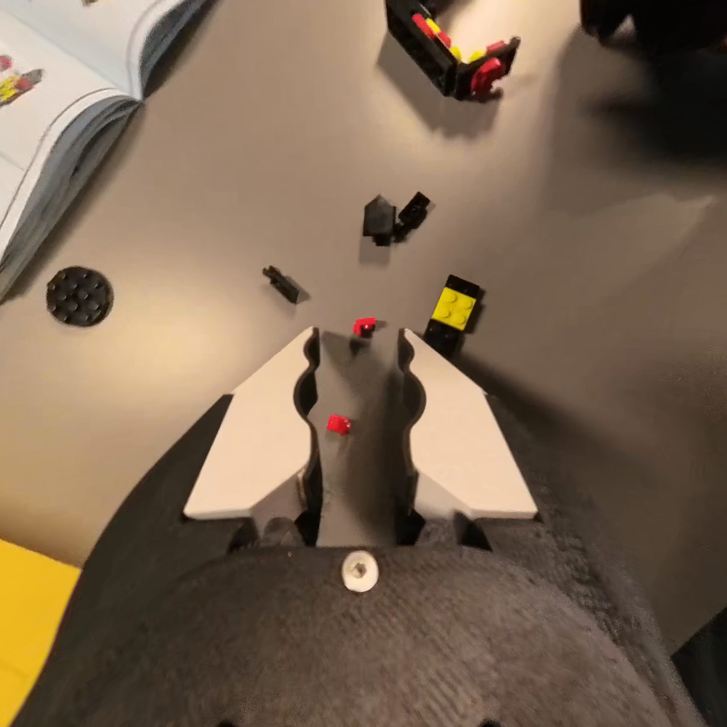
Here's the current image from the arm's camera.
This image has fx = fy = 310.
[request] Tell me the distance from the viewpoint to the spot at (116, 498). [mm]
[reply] Around 158 mm.
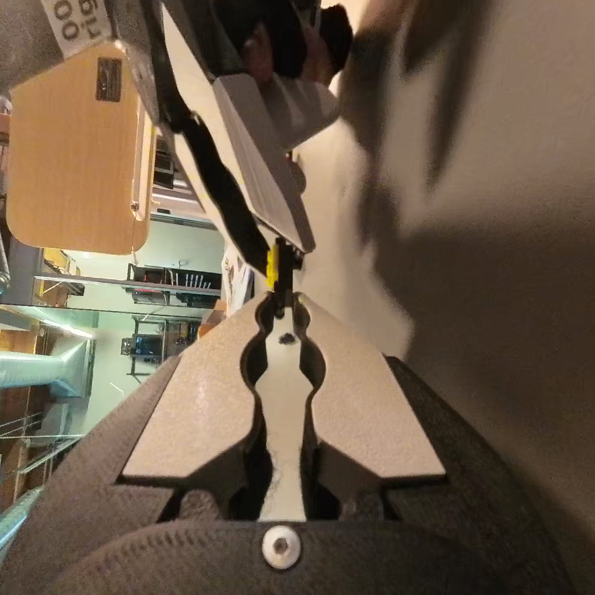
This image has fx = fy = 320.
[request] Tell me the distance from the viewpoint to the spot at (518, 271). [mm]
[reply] Around 86 mm.
